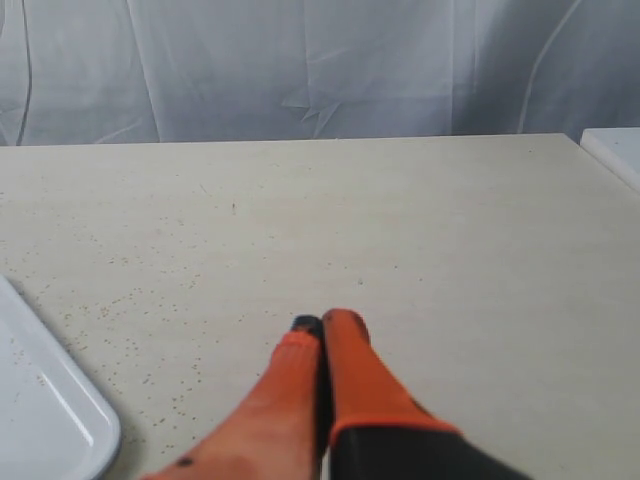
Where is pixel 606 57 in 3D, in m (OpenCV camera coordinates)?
(0.393, -0.222, 0.679)

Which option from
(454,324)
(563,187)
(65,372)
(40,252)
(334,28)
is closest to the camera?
(65,372)

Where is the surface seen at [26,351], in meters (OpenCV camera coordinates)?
(-0.195, 0.088, 0.332)

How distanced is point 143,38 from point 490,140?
18.32 inches

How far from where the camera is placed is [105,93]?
27.13 inches

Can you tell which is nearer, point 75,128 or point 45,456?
point 45,456

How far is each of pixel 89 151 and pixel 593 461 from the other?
1.904ft

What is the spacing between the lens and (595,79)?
0.70 m

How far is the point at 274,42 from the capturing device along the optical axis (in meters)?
0.65

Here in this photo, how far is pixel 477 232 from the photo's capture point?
1.515 ft

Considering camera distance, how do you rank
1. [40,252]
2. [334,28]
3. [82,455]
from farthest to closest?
[334,28] → [40,252] → [82,455]

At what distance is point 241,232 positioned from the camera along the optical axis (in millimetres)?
459

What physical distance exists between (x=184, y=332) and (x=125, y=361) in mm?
42

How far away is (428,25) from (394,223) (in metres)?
0.32

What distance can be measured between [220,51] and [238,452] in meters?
0.65

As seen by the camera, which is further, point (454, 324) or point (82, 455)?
point (454, 324)

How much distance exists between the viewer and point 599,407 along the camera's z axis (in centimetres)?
31.6

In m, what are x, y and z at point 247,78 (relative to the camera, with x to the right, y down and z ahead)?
(-0.098, -0.195, 0.679)

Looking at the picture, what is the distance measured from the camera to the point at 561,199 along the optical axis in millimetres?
511

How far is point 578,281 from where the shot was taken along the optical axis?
0.41m

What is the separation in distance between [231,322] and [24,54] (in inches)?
20.45

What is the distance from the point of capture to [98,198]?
506mm

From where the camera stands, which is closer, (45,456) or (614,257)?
(45,456)
